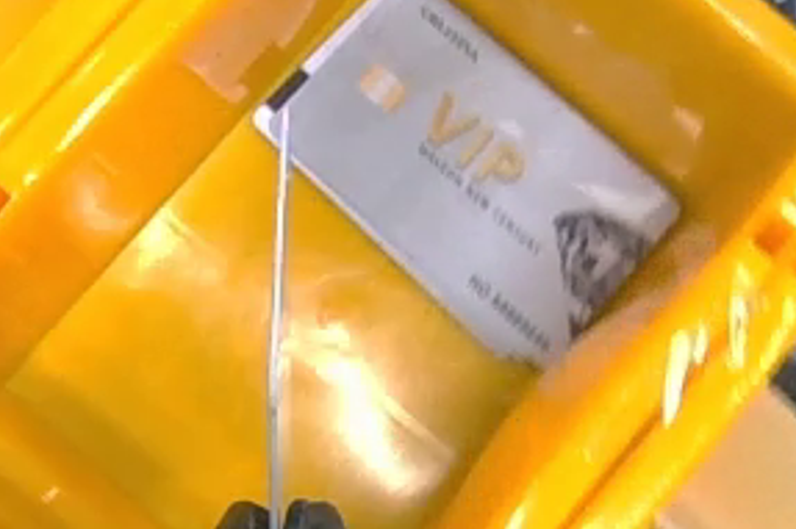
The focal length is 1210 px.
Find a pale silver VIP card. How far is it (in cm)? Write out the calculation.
Pixel: (497, 181)
Endpoints: (389, 256), (544, 86)
Size in pixels = √((544 − 389)² + (256 − 86)²) = 230 px
Actual size ≈ 5.7 cm
Distance from the camera = focal length × actual size / size in pixels = 1210 × 5.7 / 230 = 30.0 cm
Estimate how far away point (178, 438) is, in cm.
28.7
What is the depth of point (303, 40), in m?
0.283
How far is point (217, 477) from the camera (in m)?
0.287
